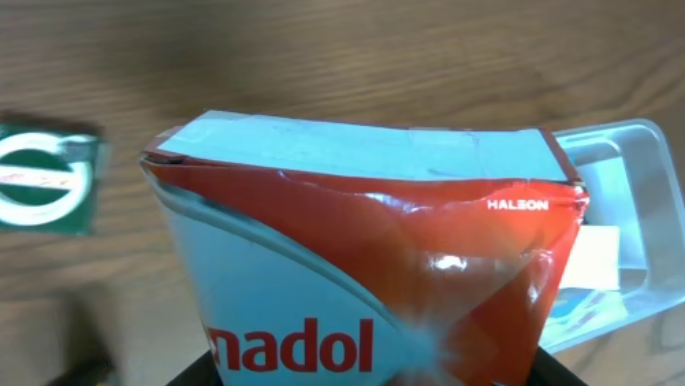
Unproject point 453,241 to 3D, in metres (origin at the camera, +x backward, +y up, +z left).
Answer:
(-0.063, -0.007, -0.016)

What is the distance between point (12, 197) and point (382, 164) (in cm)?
28.7

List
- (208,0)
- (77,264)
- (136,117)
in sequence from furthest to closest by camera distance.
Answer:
(208,0)
(136,117)
(77,264)

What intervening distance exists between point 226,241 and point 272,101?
0.965ft

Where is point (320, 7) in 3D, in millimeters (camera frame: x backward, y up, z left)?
(-365, 151, 18)

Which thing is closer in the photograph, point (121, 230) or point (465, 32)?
point (121, 230)

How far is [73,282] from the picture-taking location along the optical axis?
0.296 meters

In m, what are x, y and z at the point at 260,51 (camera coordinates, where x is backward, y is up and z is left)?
(-0.348, 0.109, 0.063)

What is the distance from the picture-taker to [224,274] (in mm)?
65

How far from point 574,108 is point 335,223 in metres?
0.427

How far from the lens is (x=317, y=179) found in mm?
61

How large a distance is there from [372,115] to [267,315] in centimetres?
31.0

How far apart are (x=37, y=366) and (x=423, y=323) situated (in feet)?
1.025

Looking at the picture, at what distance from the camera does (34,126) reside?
0.303m

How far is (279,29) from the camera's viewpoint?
35.4 centimetres

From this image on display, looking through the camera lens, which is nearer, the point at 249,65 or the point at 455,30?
the point at 249,65

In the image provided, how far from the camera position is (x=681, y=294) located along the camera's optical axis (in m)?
0.294

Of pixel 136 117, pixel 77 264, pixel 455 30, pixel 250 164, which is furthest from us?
pixel 455 30

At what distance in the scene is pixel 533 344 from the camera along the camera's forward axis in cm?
6.9

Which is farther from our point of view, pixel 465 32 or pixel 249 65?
pixel 465 32

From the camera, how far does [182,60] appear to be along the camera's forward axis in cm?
33.3

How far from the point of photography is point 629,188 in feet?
1.130

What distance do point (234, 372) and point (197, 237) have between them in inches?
0.91
